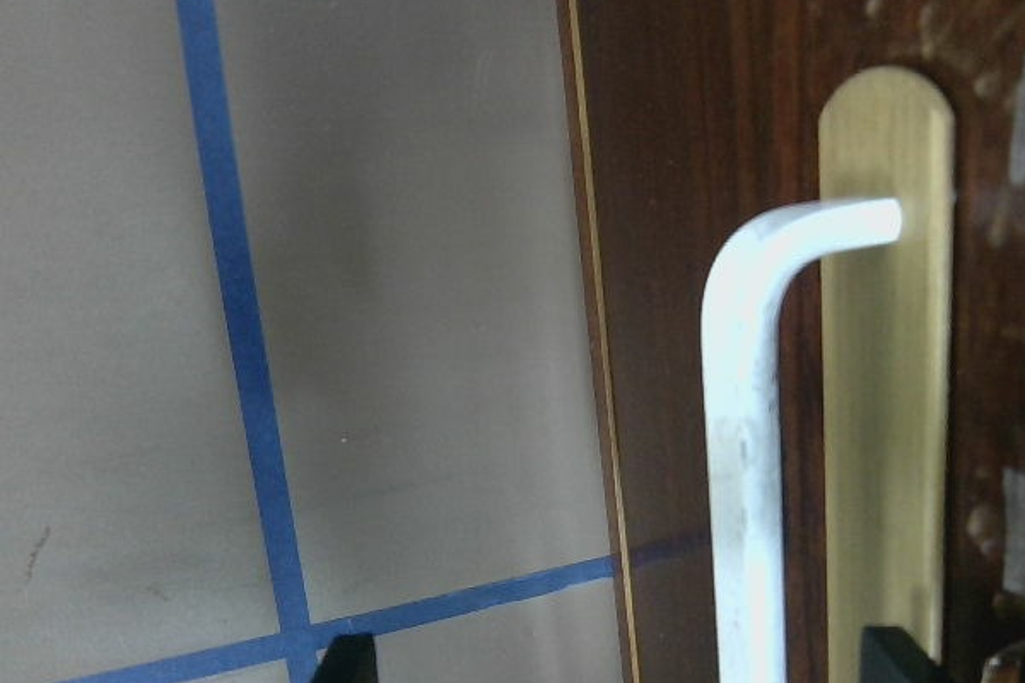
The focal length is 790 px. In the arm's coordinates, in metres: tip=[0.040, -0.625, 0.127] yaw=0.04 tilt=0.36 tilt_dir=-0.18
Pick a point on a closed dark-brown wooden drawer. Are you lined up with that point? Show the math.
Closed dark-brown wooden drawer: pixel (684, 156)
Going straight down, the gripper lands at: (460, 460)
Offset right in the image ~ 0.044 m
Offset up in the image ~ 0.100 m
Image right, in the arm's axes = (cos(yaw), sin(yaw)) = (cos(0.04), sin(0.04)) = (0.999, 0.040)
Image up, in the arm's axes = (-sin(yaw), cos(yaw)) = (-0.040, 0.999)
Move = offset right * image right + offset up * image up = 0.044 * (0.999, 0.040) + 0.100 * (-0.040, 0.999) = (0.040, 0.102) m
New position = tip + move = (0.040, -0.625) + (0.040, 0.102) = (0.080, -0.523) m
Distance to move = sqrt(0.040**2 + 0.102**2) = 0.110 m
Lined up (within 0.02 m)? 0.110 >= 0.02, so no
